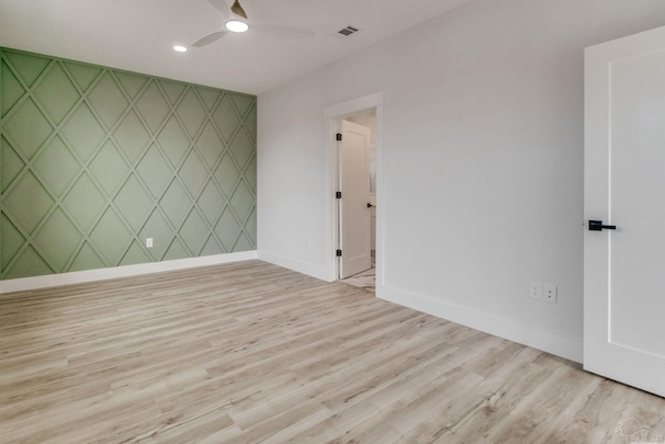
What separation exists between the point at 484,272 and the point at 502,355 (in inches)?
25.7

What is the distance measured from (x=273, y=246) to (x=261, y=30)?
3.30m

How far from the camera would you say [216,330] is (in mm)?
2734

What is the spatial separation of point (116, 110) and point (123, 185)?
3.13 ft

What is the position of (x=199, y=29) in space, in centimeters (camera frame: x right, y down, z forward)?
(-125, -181, 321)

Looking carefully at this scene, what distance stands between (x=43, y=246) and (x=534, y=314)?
5.01m

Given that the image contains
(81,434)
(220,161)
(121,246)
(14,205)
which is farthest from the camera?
(220,161)

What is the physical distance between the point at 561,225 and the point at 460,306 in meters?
1.02

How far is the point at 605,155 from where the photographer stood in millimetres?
1989

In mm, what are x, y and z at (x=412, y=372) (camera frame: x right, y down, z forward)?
(487, 924, 2125)

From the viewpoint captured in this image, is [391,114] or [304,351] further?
[391,114]

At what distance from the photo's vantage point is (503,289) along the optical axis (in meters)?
2.66

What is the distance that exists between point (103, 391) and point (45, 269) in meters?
2.96

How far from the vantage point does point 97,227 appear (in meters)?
4.25

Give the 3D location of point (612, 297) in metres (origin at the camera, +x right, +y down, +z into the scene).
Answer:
(1.60, 0.43, 2.00)

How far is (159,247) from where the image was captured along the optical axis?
4.72 m

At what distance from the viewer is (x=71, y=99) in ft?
13.2

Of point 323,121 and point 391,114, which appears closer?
point 391,114

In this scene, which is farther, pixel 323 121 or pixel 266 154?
pixel 266 154

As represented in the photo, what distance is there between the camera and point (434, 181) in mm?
3093

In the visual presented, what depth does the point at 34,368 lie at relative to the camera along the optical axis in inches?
83.0

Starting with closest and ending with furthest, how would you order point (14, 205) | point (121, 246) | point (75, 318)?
point (75, 318) < point (14, 205) < point (121, 246)

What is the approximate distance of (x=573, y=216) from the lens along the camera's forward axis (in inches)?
90.1
